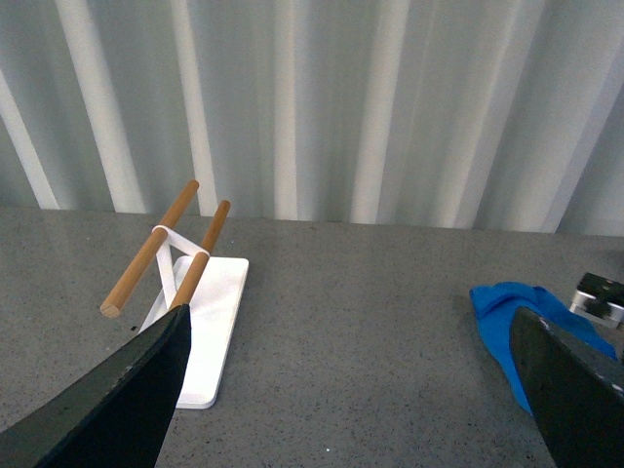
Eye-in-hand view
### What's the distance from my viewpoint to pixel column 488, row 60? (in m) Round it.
~0.56 m

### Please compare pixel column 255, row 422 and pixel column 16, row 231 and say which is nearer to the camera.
pixel column 255, row 422

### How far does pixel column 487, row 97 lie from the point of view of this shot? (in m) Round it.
~0.57 m

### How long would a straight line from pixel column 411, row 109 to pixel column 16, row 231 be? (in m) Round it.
~0.67 m

